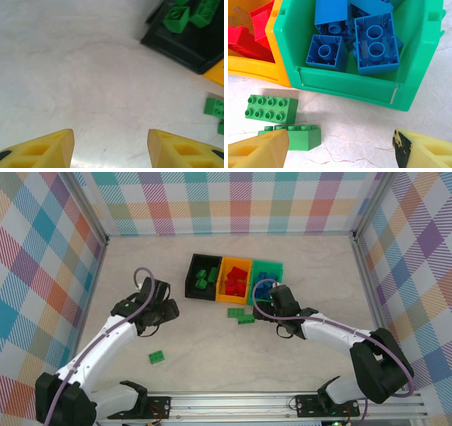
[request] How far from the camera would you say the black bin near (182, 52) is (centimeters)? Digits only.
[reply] 21.3
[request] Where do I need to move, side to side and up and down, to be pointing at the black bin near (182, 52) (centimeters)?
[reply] 11.2 to the right and 2.4 up
